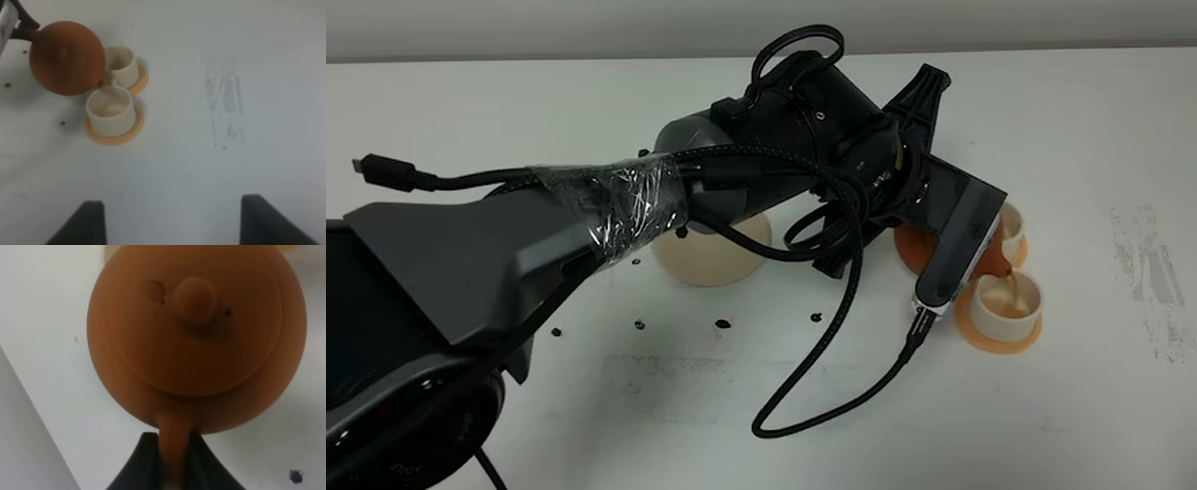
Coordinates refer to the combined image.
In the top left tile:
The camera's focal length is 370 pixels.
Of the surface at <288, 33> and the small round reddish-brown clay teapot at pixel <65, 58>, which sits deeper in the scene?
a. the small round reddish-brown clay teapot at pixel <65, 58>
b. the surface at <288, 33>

b.

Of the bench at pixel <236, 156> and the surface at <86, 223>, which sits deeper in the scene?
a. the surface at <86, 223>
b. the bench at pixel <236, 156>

b.

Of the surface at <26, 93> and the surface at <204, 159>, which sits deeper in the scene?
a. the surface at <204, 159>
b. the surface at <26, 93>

b.

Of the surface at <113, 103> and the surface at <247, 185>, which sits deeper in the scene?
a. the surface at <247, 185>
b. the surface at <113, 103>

b.

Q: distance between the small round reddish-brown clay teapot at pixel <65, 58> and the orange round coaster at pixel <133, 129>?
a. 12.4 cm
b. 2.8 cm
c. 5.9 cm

a.

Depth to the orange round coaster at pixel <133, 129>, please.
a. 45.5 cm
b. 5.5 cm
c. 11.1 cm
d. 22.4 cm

a.

